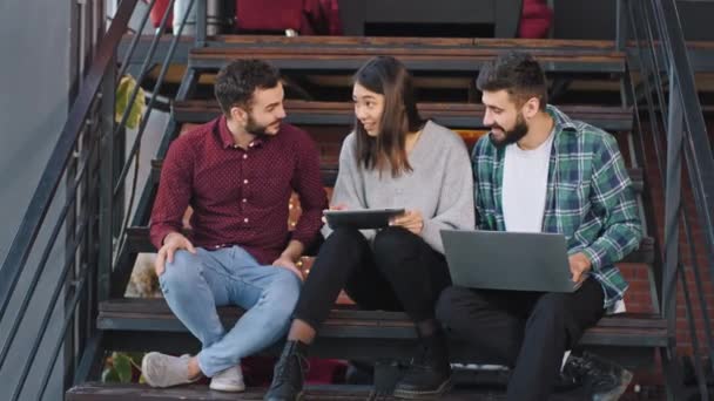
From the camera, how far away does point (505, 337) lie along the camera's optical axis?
208 inches

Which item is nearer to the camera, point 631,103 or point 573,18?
point 631,103

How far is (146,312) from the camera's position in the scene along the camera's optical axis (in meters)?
5.76

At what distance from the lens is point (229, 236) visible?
5967 mm

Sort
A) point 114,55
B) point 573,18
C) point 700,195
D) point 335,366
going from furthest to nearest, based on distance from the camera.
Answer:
1. point 573,18
2. point 335,366
3. point 114,55
4. point 700,195

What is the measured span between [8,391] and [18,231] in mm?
657

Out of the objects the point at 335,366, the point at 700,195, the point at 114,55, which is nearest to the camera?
the point at 700,195

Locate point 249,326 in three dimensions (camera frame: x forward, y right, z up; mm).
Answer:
(5470, -257, -302)

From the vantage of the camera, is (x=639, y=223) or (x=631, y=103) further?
(x=631, y=103)

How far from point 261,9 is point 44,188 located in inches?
137

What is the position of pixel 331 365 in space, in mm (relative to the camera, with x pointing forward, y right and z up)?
(7544, -83, -544)

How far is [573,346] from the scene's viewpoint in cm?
525

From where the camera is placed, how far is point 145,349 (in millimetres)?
5956

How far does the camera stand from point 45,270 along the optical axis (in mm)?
5982

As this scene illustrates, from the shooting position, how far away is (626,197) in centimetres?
562

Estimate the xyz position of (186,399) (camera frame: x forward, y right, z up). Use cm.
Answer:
(532, -40, -46)

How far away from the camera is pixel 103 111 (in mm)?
6168

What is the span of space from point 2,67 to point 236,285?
2.71ft

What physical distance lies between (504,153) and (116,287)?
115cm

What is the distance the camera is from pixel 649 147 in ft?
34.3

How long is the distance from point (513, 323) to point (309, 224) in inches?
35.9

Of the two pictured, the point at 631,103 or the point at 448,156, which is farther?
the point at 631,103

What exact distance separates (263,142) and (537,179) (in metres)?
0.78
